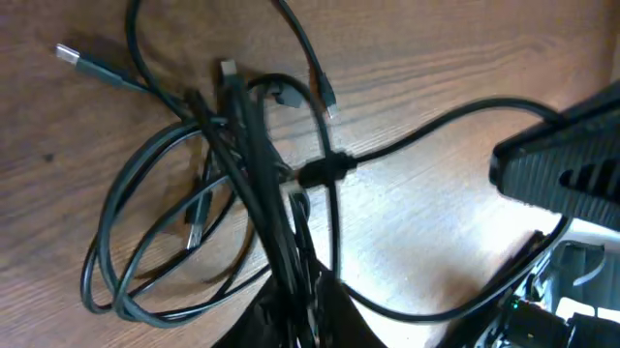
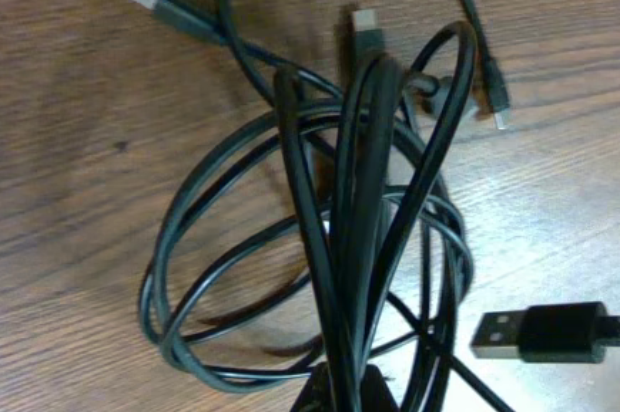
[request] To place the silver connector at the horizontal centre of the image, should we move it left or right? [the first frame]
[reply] right
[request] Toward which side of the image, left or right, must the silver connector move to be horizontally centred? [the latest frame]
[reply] left
